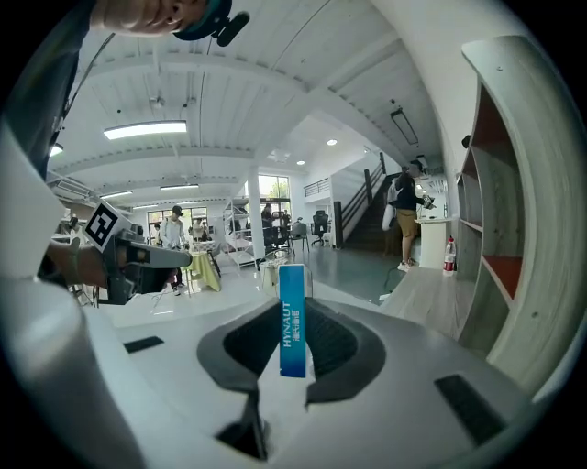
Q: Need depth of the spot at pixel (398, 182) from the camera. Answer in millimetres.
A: 1621
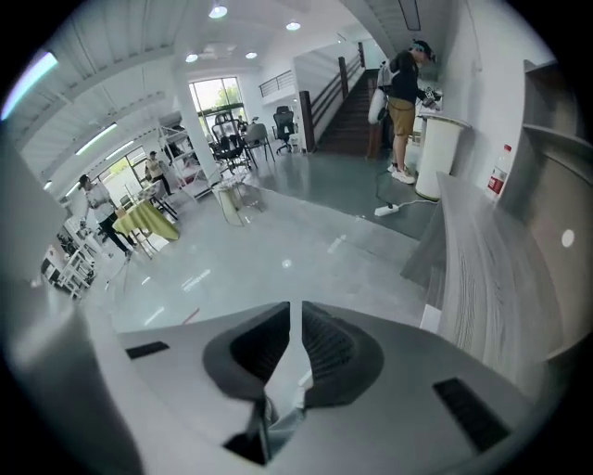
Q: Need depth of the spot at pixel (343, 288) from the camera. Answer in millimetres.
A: 875
